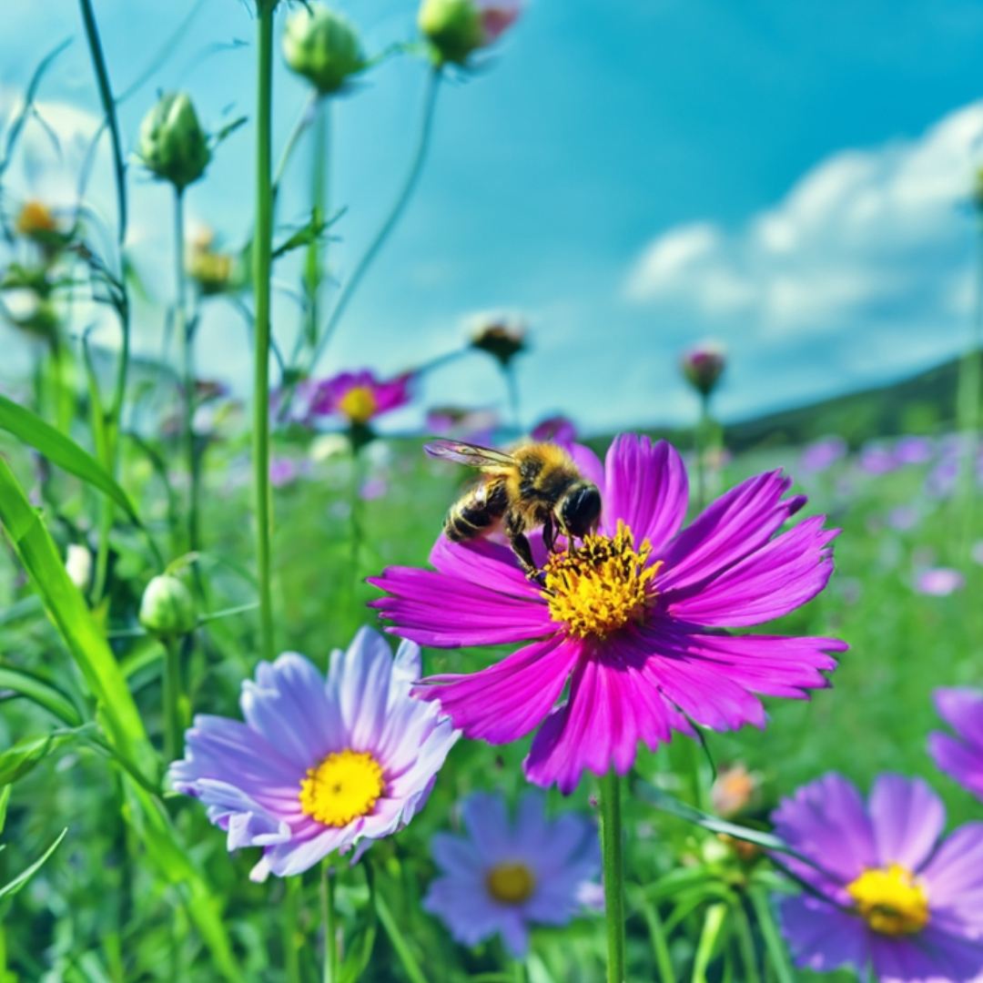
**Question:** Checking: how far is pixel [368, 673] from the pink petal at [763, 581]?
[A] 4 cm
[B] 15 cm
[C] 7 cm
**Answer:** [A]

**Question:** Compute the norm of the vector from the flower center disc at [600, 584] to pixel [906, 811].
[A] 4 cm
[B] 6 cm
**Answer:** [B]

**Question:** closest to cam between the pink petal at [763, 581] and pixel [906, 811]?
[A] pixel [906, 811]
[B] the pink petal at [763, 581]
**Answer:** [B]

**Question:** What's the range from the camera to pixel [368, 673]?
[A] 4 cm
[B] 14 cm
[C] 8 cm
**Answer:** [B]

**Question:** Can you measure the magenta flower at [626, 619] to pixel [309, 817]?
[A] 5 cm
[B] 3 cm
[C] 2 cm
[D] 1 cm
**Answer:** [B]

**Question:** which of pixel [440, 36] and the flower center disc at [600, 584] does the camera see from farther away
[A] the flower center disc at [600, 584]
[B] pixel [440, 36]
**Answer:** [B]

